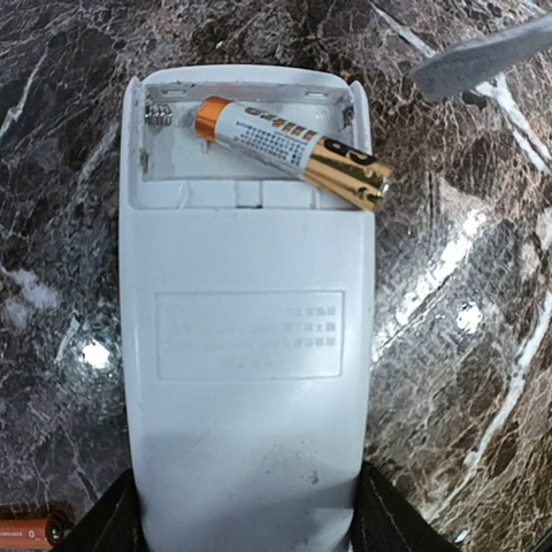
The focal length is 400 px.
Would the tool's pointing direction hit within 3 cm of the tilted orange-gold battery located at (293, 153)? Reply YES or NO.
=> NO
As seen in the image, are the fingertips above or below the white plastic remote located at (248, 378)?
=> below
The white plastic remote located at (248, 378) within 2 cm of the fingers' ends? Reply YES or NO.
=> NO
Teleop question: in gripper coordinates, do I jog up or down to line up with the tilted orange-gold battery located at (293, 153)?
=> up
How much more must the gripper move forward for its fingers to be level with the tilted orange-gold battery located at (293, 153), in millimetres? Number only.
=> 15
